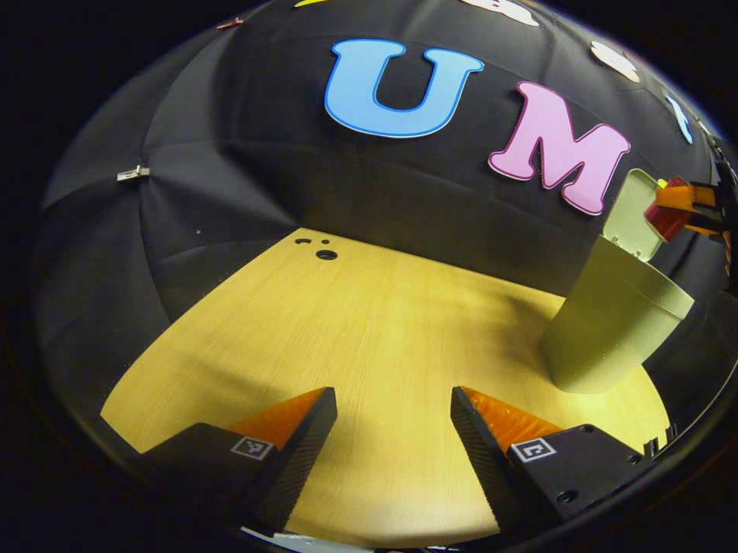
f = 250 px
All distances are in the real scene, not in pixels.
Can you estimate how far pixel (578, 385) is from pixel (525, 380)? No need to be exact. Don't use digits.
twelve centimetres

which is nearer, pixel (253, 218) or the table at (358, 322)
the table at (358, 322)

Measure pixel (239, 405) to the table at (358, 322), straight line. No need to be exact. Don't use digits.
twenty-four centimetres

